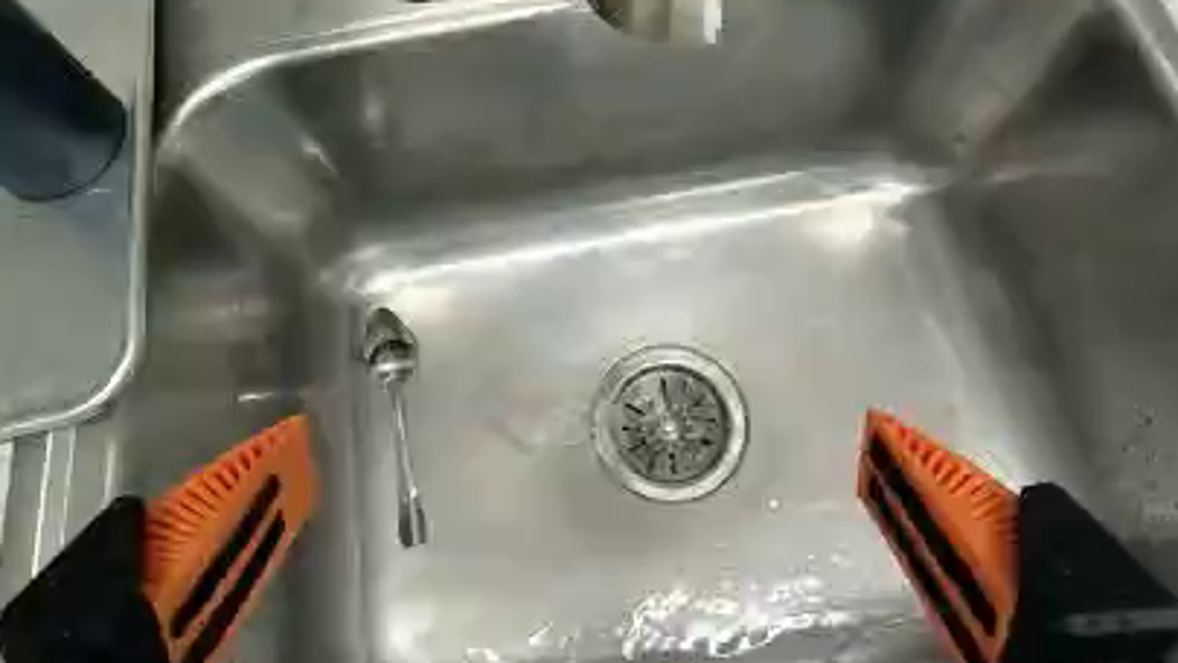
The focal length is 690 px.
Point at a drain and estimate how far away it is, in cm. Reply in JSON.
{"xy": [673, 414], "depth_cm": 47.7}
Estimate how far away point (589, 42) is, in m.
0.414
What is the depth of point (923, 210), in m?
0.505
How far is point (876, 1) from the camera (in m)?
0.420
